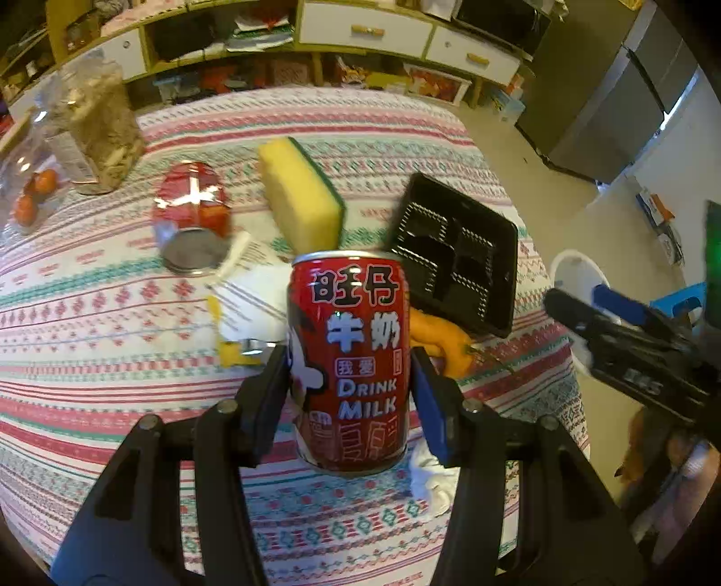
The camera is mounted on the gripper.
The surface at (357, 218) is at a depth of 23 cm.
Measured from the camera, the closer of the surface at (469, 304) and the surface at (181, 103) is the surface at (469, 304).
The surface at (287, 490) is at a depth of 14 cm.
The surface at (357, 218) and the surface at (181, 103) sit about 92 cm from each other.
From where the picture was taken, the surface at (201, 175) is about 18 cm away.
